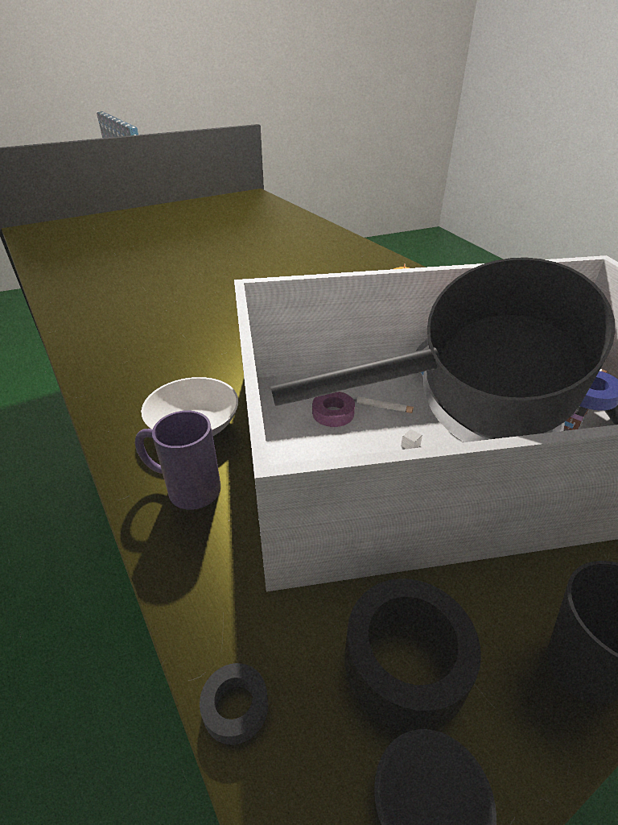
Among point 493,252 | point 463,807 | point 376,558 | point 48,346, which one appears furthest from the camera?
point 493,252

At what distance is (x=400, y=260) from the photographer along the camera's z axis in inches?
47.46

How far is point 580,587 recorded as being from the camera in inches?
16.55

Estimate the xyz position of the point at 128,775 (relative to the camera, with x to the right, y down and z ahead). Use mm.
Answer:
(-433, 870, 1142)

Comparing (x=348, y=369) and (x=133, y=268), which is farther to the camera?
(x=133, y=268)

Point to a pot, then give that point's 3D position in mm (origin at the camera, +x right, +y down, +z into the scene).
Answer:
[498,349], at (224, -75, 562)

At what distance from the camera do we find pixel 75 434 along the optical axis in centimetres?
210.3

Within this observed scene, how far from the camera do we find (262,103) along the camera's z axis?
3.21 metres

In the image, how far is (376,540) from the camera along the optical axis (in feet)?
1.54

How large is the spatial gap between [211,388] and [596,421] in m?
0.58

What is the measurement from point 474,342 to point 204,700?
1.533 ft

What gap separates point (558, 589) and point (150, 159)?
5.272 ft

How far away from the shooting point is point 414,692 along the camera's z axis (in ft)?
1.23

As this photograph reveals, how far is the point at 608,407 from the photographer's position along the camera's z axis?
2.000 ft

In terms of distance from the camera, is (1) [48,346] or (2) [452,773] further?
(1) [48,346]

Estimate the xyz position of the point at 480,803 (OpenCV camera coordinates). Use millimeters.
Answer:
(126, 286, 348)

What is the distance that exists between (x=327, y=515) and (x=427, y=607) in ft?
0.41

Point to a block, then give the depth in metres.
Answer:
(411,440), 0.644 metres

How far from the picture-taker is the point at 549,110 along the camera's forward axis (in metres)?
3.06
